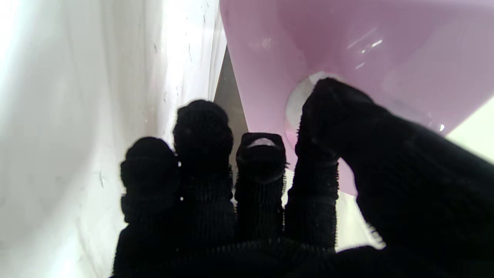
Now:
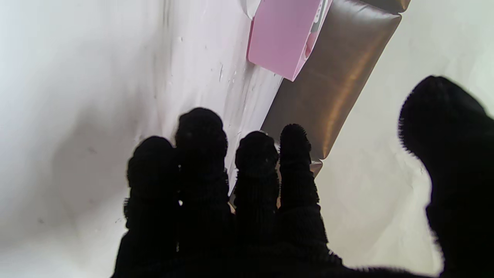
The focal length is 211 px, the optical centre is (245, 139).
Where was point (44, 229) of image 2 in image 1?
out of view
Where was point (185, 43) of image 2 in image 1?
[14, 197]
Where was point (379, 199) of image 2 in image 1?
hidden
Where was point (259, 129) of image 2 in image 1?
hidden
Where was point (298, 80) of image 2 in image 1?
hidden
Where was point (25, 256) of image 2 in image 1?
out of view
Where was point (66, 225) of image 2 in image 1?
out of view
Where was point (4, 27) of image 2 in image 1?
out of view
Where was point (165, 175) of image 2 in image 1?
on the gripper
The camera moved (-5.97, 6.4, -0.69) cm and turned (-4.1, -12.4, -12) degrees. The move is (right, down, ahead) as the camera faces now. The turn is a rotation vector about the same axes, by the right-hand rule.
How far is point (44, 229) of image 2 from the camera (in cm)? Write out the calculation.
In image 1: out of view, so can't triangulate
Estimated depth ≈ 10.9 cm
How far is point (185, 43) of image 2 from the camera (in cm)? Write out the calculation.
In image 1: (14, 197)
Lens distortion: too large to triangulate
Estimated depth ≈ 14.4 cm
